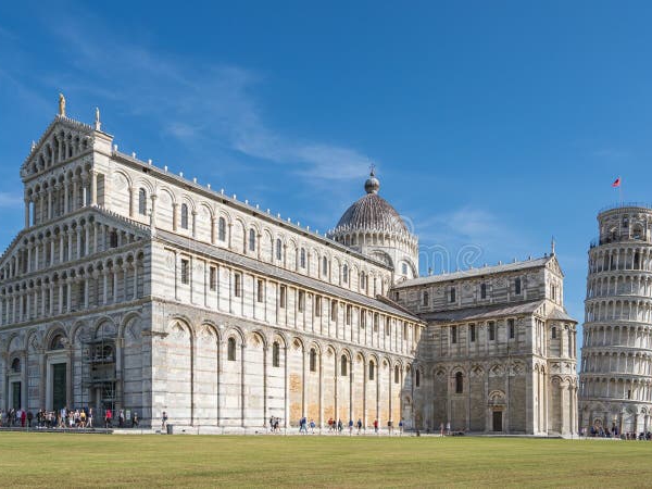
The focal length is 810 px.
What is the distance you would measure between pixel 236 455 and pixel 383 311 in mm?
47902

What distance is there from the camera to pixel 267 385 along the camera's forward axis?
2188 inches

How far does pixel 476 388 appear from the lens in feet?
242

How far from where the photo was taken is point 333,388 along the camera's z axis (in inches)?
2491

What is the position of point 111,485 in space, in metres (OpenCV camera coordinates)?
(-4.02, 4.51, 15.17)

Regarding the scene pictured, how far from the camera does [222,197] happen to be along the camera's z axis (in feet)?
208

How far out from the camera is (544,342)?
73.4m

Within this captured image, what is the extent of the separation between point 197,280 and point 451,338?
3321 cm

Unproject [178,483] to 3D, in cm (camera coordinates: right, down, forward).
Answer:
(-290, 470, 1594)

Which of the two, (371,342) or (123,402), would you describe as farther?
(371,342)

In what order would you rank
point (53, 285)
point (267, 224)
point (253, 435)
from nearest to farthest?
point (253, 435)
point (53, 285)
point (267, 224)

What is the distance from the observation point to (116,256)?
50.4 metres

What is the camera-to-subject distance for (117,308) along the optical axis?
4973 centimetres

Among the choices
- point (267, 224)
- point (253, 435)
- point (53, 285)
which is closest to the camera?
point (253, 435)

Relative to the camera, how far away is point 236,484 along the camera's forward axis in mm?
16062

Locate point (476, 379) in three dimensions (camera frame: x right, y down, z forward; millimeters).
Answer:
(13820, 12425, 74015)

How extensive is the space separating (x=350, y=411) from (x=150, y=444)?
37593 mm

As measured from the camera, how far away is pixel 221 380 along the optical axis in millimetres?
51305

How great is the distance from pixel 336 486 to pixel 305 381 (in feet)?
145

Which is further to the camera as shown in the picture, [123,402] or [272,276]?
[272,276]

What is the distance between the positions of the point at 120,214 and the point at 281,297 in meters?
13.1

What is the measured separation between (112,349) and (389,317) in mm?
29545

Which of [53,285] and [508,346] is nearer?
[53,285]
